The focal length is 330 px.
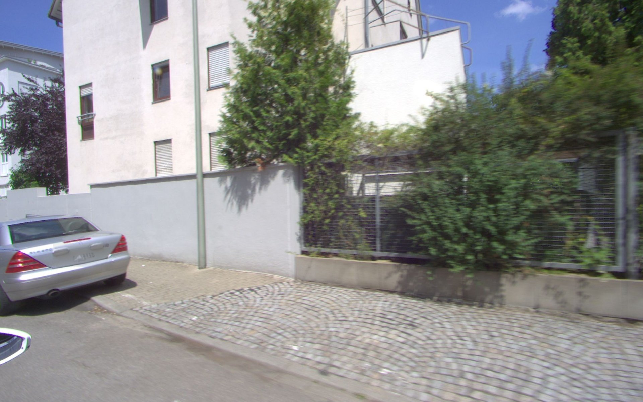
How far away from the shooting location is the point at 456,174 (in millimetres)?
4174

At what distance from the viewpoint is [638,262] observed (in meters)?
3.64

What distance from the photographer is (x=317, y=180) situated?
5855mm

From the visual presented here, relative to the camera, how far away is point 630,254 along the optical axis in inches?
144

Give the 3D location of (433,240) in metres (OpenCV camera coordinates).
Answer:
(1.53, 0.44, 4.51)

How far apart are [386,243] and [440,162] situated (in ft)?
5.06

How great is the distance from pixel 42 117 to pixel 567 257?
20.7 meters

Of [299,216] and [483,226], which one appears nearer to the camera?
[483,226]

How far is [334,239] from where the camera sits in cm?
607

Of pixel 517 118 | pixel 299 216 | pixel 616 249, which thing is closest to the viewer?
pixel 616 249

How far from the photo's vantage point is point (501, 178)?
13.2 feet

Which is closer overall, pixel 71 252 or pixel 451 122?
pixel 451 122

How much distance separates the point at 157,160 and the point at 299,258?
869 cm

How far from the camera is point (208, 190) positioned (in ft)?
23.2

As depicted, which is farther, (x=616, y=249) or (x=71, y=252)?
(x=71, y=252)

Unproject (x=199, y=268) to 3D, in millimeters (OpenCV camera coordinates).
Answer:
(-2590, 1239, 6954)

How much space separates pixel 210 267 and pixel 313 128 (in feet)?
11.8

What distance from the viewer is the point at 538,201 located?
3909 mm

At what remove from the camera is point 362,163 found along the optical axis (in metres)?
5.57

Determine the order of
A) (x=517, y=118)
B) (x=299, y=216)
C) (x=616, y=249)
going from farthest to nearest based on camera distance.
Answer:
(x=299, y=216), (x=517, y=118), (x=616, y=249)

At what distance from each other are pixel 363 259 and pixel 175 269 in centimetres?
414

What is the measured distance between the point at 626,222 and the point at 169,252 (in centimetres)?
823

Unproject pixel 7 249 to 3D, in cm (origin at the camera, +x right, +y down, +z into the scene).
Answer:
(-428, 55, 448)
